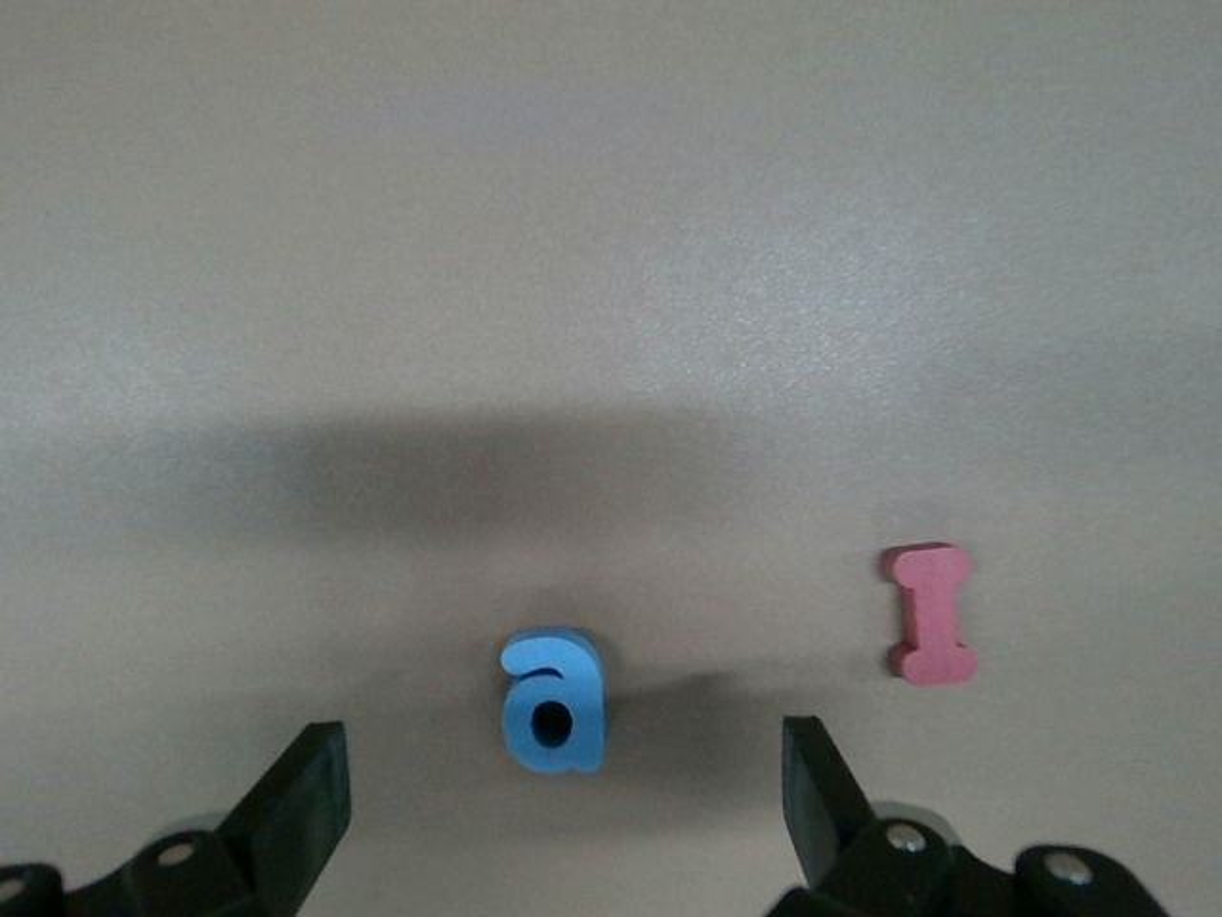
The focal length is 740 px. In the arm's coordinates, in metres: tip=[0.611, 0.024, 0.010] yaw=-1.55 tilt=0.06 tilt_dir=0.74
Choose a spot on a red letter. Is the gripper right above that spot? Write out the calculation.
Red letter: at (928, 612)
Where the gripper would land: (570, 710)
Offset right in the image ≈ 0.083 m
Offset up in the image ≈ 0.022 m
Image right, in the arm's axes = (cos(yaw), sin(yaw)) = (cos(-1.55), sin(-1.55)) = (0.021, -1.000)
Image up, in the arm's axes = (-sin(yaw), cos(yaw)) = (1.000, 0.021)
Move = offset right * image right + offset up * image up = 0.083 * (0.021, -1.000) + 0.022 * (1.000, 0.021) = (0.024, -0.083) m
Goal = tip + move = (0.611, 0.024) + (0.024, -0.083) = (0.635, -0.059) m
Length of the move = sqrt(0.024^2 + (-0.083)^2) = 0.086 m
Lined up (within 0.02 m)? 0.086 >= 0.02, so no
